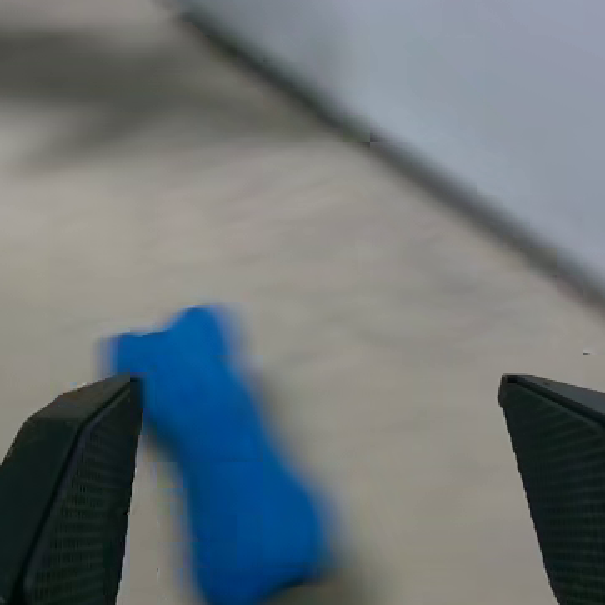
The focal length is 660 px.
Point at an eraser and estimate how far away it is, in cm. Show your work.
Pixel: (220, 462)
Edge pixels: (167, 323), (276, 592)
Apparent size = sqrt((276 - 167)**2 + (592 - 323)**2) = 290 px
Real size ~ 7.0 cm
Distance = focal length * real size / apparent size = 660 * 7.0 / 290 = 15.9 cm
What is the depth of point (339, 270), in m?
0.213
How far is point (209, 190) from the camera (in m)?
0.231
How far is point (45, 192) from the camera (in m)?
0.224
